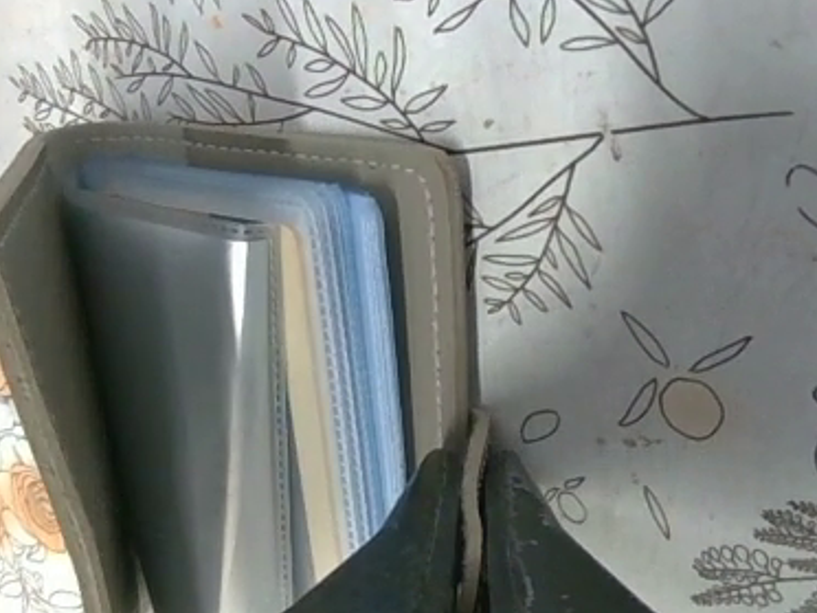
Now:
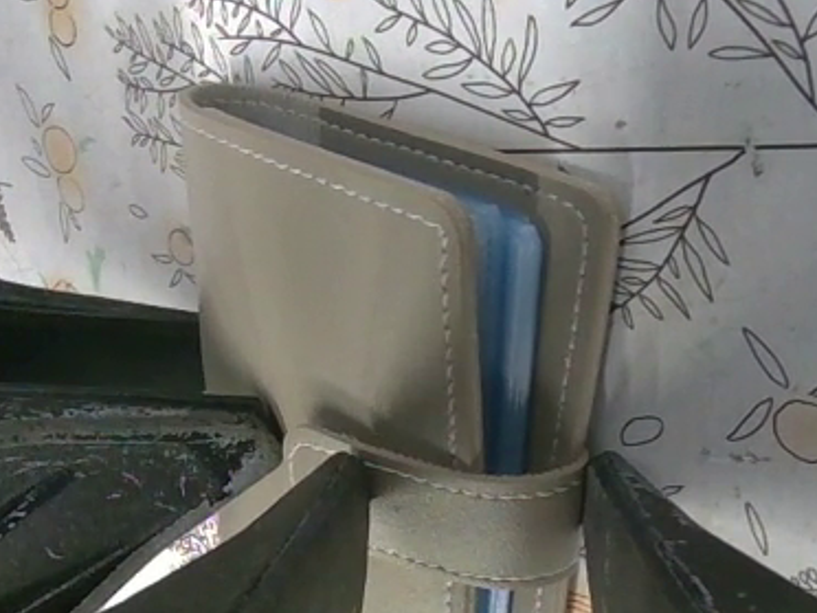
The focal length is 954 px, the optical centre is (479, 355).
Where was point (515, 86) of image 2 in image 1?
[389, 96]
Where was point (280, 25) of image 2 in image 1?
[170, 59]
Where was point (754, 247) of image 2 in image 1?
[622, 230]
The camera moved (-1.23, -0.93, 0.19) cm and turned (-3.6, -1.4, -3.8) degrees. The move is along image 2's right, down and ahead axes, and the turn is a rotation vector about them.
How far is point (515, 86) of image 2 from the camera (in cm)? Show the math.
Match in image 1: (389, 96)
Lens distortion: small
Corrected for the turn = (389, 96) rotated by (3.6, 1.4, 3.8) degrees = (431, 26)
Parallax in x = 431 - 515 = -84 px
Pixels from centre = 431 - 479 = -48 px
Depth = (focal length * move right - pixels from centre * move ahead) / parallax = (954 * (-1.23) - (-48) * 0.19) / (-84) = (-1173.42 - (-9.12)) / (-84) = -1164.3 / (-84) = 13.9 cm
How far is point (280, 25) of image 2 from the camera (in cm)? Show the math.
Match in image 1: (170, 59)
Lens distortion: small
Corrected for the turn = (170, 59) rotated by (3.6, 1.4, 3.8) degrees = (211, -25)
Parallax in x = 211 - 280 = -69 px
Pixels from centre = 211 - 479 = -268 px
Depth = (focal length * move right - pixels from centre * move ahead) / parallax = (954 * (-1.23) - (-268) * 0.19) / (-69) = (-1173.42 - (-50.92)) / (-69) = -1122.5 / (-69) = 16.3 cm
